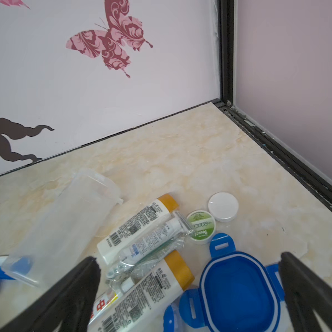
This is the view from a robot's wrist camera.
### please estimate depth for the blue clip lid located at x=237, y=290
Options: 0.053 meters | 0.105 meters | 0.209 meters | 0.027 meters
0.209 meters

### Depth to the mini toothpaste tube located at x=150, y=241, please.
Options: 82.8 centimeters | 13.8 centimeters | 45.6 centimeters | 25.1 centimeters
25.1 centimeters

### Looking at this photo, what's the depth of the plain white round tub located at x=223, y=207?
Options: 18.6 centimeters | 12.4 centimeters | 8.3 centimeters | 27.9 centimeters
27.9 centimeters

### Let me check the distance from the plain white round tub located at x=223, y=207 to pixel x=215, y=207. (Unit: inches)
0.4 inches

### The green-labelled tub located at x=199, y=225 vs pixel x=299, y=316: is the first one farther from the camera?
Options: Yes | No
Yes

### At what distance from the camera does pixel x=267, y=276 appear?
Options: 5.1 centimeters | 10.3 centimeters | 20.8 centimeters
20.8 centimeters

